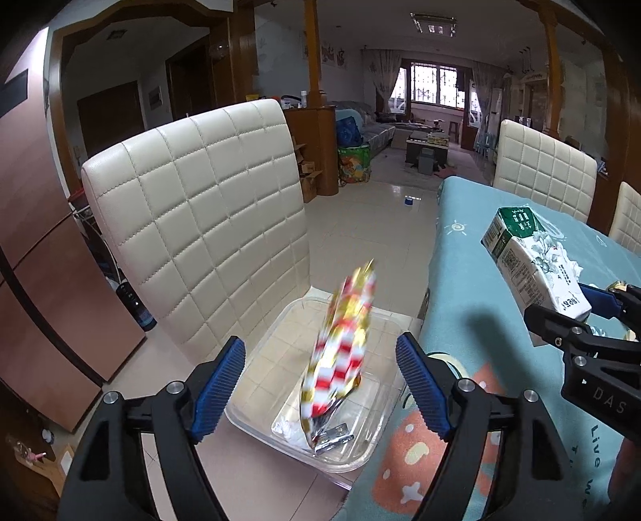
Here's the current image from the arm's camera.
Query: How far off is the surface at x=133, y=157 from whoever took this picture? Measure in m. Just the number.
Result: 0.222
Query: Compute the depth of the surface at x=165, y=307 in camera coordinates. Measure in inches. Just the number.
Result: 11.9
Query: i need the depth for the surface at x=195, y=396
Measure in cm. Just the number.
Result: 6.8
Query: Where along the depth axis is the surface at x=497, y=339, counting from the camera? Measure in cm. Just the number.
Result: 19.1
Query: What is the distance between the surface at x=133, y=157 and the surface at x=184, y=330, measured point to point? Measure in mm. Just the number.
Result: 267
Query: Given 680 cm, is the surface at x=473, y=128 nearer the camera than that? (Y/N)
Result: Y.
